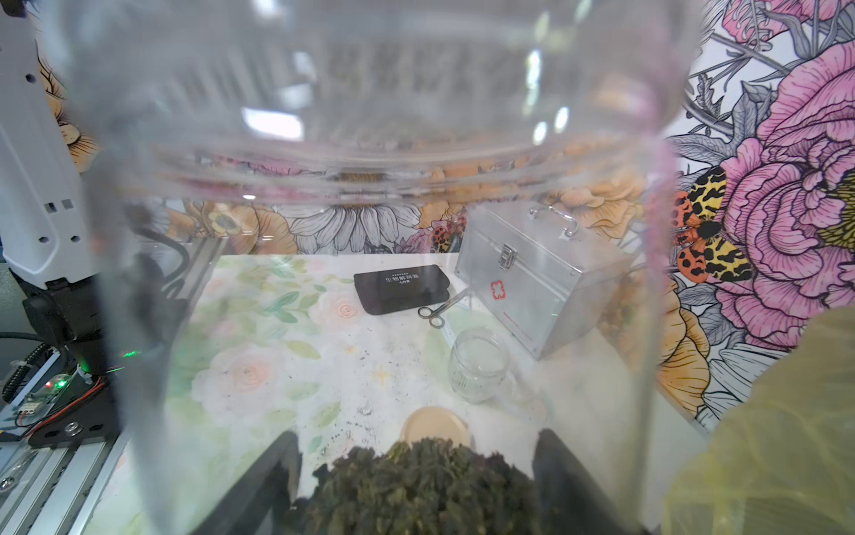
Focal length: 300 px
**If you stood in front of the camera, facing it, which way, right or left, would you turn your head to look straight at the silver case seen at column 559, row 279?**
left

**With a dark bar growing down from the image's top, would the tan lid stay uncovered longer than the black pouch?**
yes

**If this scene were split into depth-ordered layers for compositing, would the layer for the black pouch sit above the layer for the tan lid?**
no

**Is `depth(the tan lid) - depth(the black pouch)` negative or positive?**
negative

